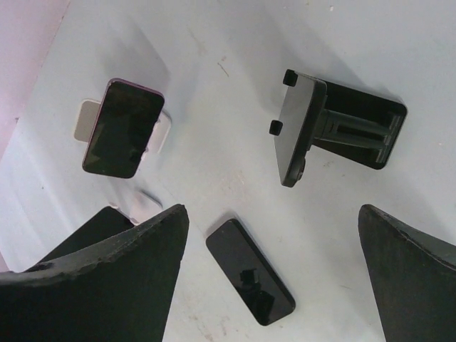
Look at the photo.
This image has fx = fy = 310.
Of the gripper's left or right sides in the wrist camera view, which one has the phone?
Answer:
left
If the gripper and the phone were listed in the camera's left-to-right order, would the phone come first?
Answer:
yes
